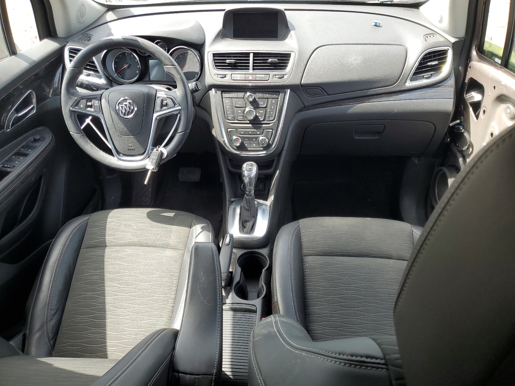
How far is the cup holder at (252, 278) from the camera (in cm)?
105.4
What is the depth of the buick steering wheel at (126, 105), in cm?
110.7
